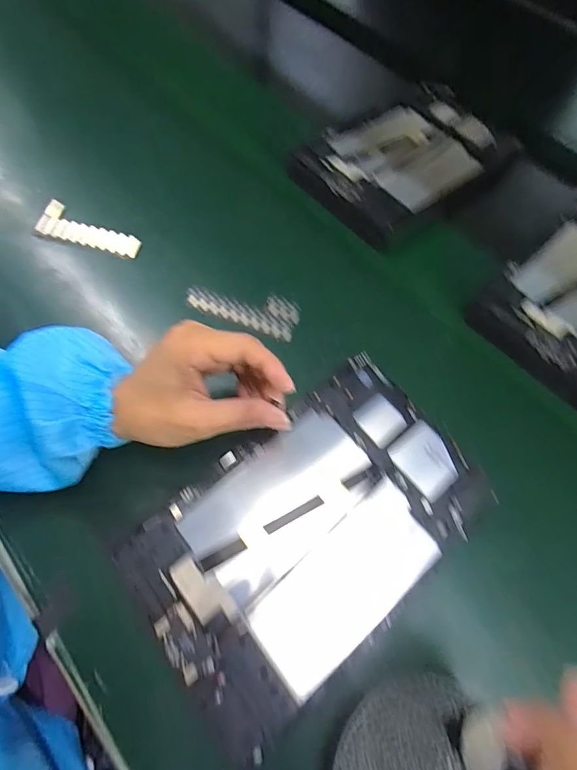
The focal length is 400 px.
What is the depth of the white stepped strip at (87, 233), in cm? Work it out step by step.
Endpoints: (41, 214), (135, 257)
Actual size ≈ 10.3 cm
Size in pixels = √((135 − 41)² + (257 − 214)²) = 103 px
Depth = focal length × actual size / size in pixels = 400 × 10.3 / 103 = 40.0 cm
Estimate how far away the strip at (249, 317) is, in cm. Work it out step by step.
Endpoints: (189, 288), (297, 326)
Actual size ≈ 10.5 cm
Size in pixels = √((297 − 189)² + (326 − 288)²) = 114 px
Depth = focal length × actual size / size in pixels = 400 × 10.5 / 114 = 36.8 cm
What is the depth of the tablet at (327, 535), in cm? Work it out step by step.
Endpoints: (181, 681), (442, 433)
Actual size ≈ 25.1 cm
Size in pixels = √((442 − 181)² + (681 − 433)²) = 360 px
Depth = focal length × actual size / size in pixels = 400 × 25.1 / 360 = 27.9 cm
